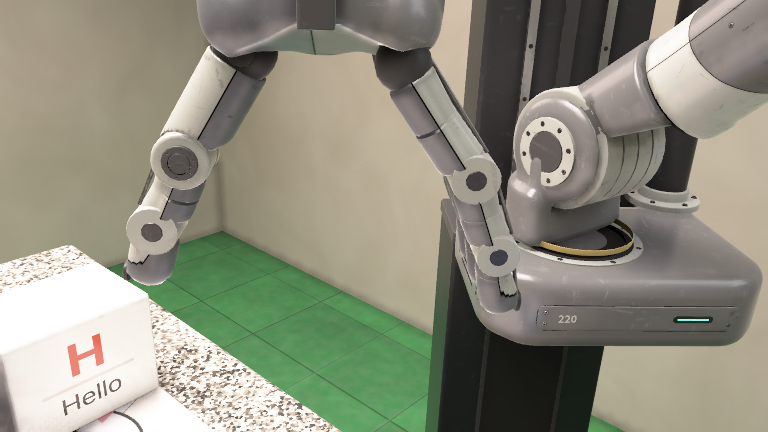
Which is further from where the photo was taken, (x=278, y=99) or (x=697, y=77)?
(x=278, y=99)

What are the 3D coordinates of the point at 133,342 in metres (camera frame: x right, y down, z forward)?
(-0.283, 0.143, 0.725)

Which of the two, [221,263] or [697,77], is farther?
[221,263]

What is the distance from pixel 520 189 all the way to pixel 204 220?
98.10 inches

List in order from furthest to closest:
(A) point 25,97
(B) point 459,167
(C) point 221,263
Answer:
(C) point 221,263, (A) point 25,97, (B) point 459,167

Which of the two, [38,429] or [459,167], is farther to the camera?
[38,429]

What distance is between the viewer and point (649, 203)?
0.795 metres

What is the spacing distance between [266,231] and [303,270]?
262mm

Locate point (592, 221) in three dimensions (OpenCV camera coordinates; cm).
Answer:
(22.8, 0.6, 70.3)

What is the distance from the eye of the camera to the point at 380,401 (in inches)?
75.87

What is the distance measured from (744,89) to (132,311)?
63.1cm

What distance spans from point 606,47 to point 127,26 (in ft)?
7.123

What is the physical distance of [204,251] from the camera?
283.4 cm

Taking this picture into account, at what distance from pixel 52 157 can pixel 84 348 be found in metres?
1.951

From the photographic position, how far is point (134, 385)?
29.23 inches

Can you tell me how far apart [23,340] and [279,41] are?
1.656ft

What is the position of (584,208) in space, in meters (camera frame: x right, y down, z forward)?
(0.215, -0.008, 0.690)

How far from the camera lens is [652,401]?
176.0 cm

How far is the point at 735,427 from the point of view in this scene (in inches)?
63.88

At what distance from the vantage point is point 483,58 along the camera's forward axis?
2.413ft

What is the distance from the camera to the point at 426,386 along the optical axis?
200.2cm

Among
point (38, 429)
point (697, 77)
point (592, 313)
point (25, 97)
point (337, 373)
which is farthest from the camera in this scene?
point (25, 97)

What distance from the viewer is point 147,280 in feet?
1.105
